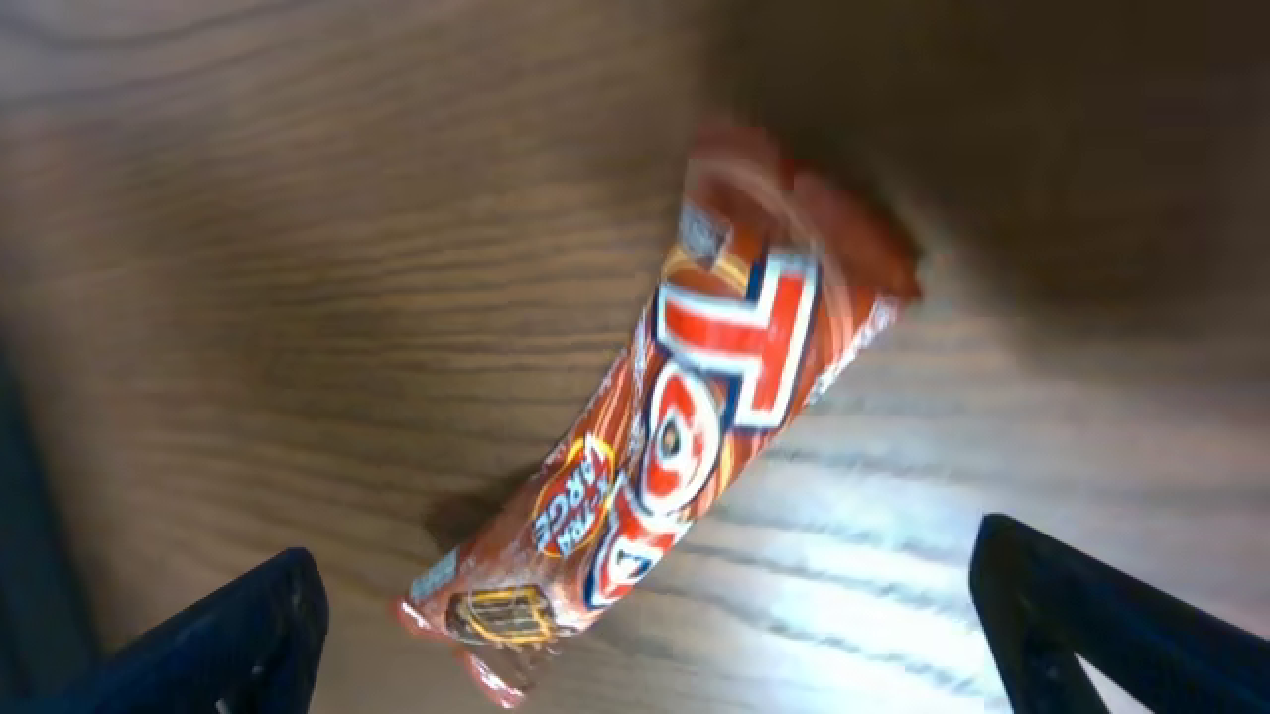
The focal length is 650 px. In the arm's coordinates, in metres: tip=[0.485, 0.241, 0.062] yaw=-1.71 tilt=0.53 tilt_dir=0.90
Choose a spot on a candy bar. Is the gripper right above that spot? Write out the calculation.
Candy bar: at (675, 457)
Going straight down, the gripper lands at: (718, 499)
Error right in the picture: about -0.009 m
Error up in the picture: about 0.008 m
Picture right, in the arm's axes = (cos(yaw), sin(yaw)) = (cos(-1.71), sin(-1.71)) = (-0.139, -0.990)
Picture up, in the arm's axes = (-sin(yaw), cos(yaw)) = (0.990, -0.139)
Move = error right * picture right + error up * picture up = -0.009 * (-0.139, -0.990) + 0.008 * (0.990, -0.139) = (0.009, 0.008) m
Target = tip + move = (0.485, 0.241) + (0.009, 0.008) = (0.494, 0.249) m
Distance to move = sqrt(0.009^2 + 0.008^2) = 0.012 m
Lined up (within 0.02 m)? 0.012 < 0.02, so yes
